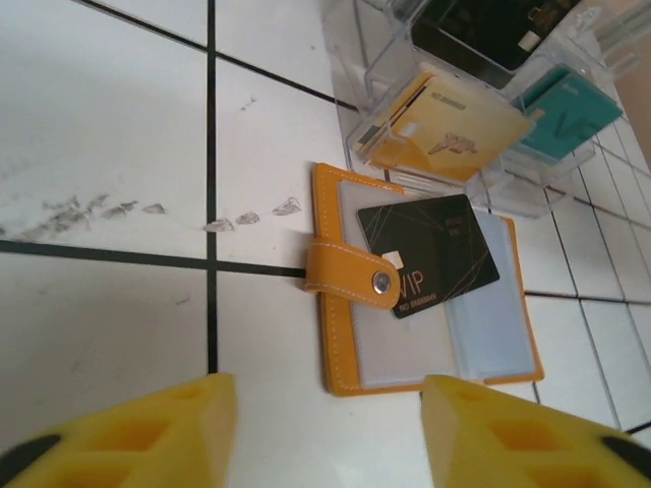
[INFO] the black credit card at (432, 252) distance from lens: 20 centimeters
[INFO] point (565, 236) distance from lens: 34 centimeters
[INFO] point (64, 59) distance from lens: 14 centimeters
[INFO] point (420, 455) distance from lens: 17 centimeters
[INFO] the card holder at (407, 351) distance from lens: 18 centimeters
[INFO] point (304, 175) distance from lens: 19 centimeters
